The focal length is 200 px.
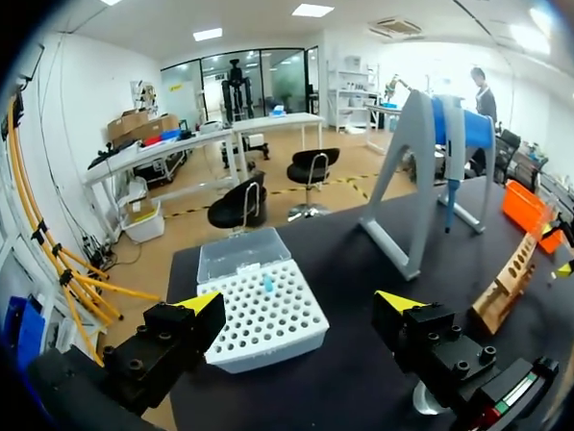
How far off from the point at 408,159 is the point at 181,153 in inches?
144.60

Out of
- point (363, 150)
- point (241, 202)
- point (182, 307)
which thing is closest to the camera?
point (182, 307)

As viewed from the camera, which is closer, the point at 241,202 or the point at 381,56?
the point at 241,202

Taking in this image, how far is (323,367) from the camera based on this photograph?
0.629 ft

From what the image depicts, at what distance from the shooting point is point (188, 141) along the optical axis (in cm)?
140.7

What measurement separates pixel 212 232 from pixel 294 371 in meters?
1.567

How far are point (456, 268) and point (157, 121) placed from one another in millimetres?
3104

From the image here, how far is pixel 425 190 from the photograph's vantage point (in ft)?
0.728

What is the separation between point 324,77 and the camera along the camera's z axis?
3.896m

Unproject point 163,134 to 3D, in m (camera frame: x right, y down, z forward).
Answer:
(-1.084, -0.712, 1.452)

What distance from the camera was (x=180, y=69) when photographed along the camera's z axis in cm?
384.0

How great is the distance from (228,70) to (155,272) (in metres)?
5.238

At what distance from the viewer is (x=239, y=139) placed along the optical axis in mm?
1543

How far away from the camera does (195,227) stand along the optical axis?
1.696m

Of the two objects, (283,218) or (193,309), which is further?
(283,218)

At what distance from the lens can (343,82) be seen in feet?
12.335

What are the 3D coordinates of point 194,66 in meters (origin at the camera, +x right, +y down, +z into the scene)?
(-2.494, -3.920, 3.924)
